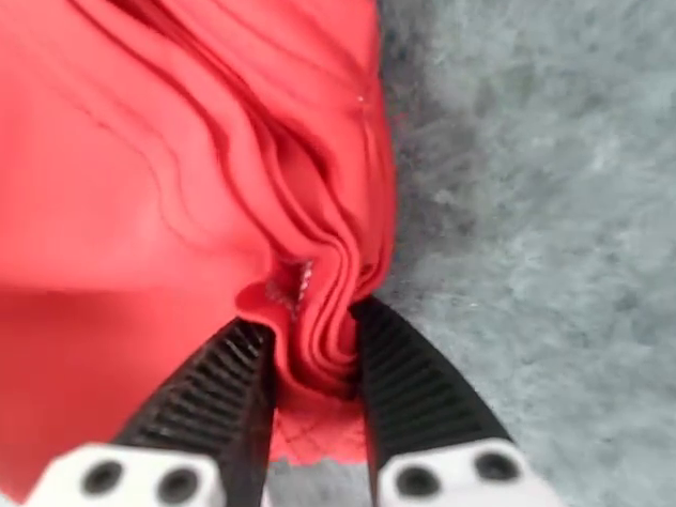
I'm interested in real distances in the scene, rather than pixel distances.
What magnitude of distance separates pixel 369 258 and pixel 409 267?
19mm

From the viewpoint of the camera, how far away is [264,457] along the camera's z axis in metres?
0.105

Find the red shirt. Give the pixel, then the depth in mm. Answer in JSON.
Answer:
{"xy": [157, 158], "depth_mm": 121}

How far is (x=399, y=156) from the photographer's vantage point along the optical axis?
0.387 feet

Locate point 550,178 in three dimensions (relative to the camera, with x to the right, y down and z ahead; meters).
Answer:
(0.049, -0.017, 0.113)

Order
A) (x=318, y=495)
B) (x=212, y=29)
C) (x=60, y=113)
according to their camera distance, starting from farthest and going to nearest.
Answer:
(x=318, y=495) → (x=60, y=113) → (x=212, y=29)

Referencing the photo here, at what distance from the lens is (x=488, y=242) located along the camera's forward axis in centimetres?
12.1

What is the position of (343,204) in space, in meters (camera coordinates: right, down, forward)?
(0.001, -0.011, 0.107)

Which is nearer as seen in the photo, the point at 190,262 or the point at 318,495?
the point at 190,262

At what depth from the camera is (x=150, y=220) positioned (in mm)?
132

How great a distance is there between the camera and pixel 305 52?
10.1 cm

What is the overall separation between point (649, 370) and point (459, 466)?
7.7cm

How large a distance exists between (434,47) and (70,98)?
0.300 feet

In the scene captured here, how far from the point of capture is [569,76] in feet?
0.342

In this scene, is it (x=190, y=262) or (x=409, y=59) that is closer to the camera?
(x=409, y=59)

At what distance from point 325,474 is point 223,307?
6.8 centimetres

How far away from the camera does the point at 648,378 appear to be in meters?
0.125

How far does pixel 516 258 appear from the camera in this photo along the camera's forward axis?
12.1 cm
